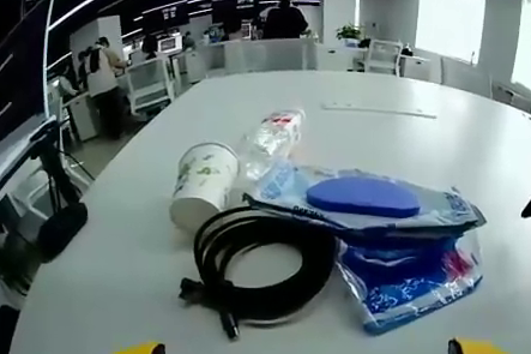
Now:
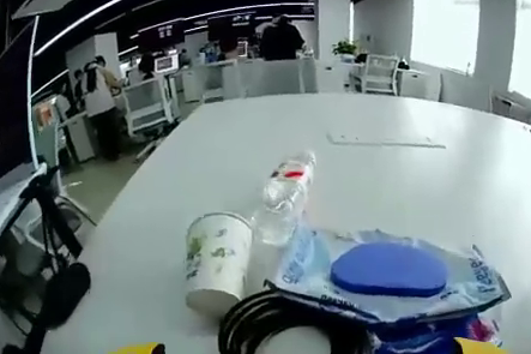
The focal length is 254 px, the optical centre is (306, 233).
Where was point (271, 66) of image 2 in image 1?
[273, 45]
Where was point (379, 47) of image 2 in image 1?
[384, 34]
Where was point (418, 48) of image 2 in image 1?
[423, 36]
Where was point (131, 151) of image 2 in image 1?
[133, 129]
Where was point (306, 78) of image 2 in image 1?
[308, 58]
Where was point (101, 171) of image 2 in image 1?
[103, 148]
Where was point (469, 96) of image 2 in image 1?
[470, 83]
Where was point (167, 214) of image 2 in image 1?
[164, 162]
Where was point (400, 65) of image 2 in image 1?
[404, 51]
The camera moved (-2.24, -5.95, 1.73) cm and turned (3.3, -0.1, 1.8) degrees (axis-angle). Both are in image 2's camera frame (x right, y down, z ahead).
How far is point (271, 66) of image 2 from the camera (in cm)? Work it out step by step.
In image 1: (273, 45)
Lens distortion: too large to triangulate
Depth by eye ≈ 96.2 cm
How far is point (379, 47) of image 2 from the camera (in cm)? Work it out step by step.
In image 1: (384, 34)
Lens distortion: too large to triangulate
Depth by eye ≈ 415.1 cm
